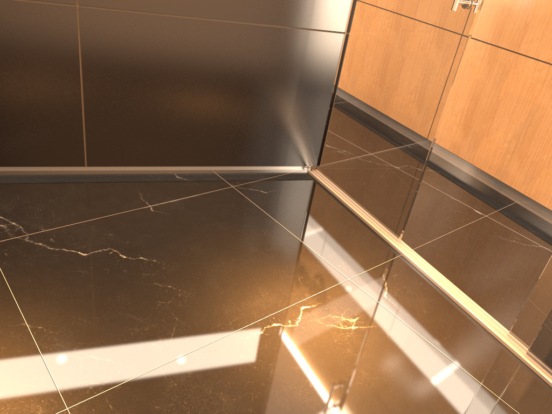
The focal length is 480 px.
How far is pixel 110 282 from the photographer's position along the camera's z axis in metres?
2.05

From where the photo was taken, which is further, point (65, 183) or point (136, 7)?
point (65, 183)

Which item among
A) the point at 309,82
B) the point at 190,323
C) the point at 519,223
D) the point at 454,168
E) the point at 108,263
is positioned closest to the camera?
the point at 190,323

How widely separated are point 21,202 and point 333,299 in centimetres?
166

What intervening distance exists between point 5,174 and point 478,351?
2.58 meters

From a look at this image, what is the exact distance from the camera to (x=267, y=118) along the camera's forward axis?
297 centimetres

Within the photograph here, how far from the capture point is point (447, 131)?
12.3ft

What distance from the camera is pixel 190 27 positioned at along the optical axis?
2542mm

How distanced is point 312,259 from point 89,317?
1.08 metres

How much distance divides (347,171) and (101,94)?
1.49 m

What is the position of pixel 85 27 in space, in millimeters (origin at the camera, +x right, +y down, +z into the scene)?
(-953, -899, 2391)

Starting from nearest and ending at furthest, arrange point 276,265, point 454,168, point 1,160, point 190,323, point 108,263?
point 190,323 < point 108,263 < point 276,265 < point 1,160 < point 454,168

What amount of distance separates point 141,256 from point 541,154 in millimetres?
2590

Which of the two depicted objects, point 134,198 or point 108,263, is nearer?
point 108,263

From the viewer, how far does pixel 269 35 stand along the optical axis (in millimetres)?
2695

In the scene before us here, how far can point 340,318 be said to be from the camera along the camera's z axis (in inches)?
81.9

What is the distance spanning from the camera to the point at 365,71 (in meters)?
2.71

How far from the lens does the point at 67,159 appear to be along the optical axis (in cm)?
272

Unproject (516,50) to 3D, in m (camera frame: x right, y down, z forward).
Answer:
(1.60, -1.04, 3.19)

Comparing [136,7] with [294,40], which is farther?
[294,40]

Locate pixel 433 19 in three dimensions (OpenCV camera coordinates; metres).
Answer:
(0.74, -0.88, 2.25)

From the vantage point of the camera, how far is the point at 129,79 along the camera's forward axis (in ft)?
8.50

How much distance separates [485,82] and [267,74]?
65.5 inches
